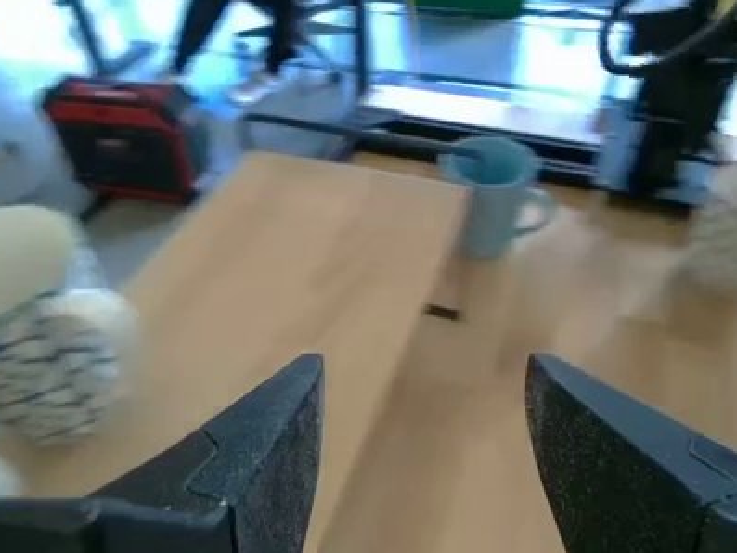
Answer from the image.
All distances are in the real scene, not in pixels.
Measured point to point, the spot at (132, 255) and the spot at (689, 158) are 1.8 metres apart.
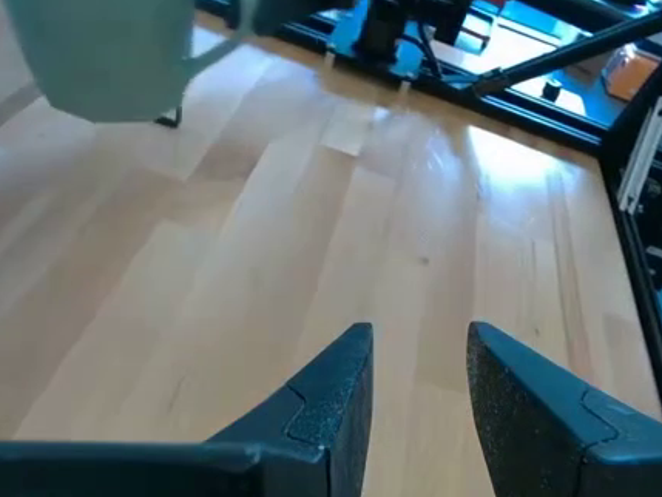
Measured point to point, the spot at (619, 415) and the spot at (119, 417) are 0.3 metres apart.
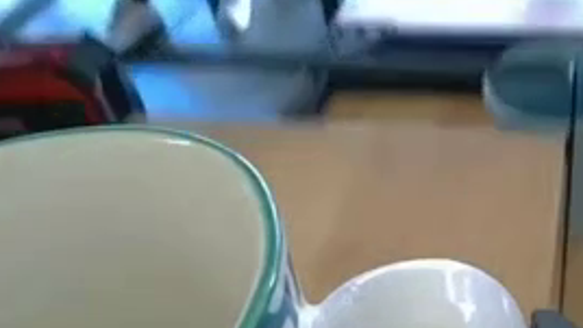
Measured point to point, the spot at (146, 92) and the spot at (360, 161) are 2.2 metres apart.
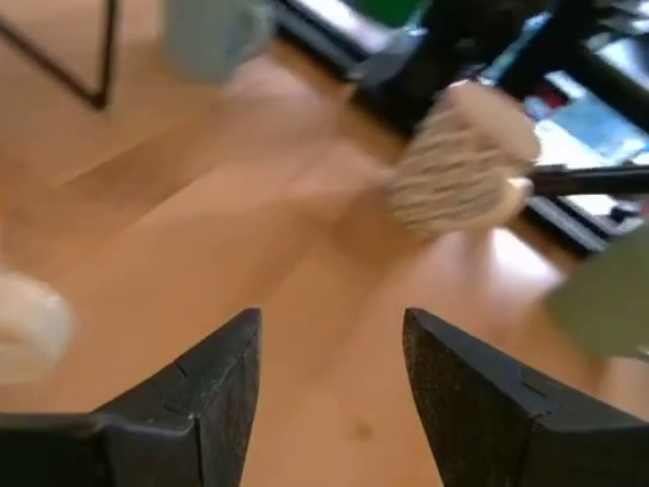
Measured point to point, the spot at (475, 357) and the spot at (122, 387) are 0.2 metres apart.
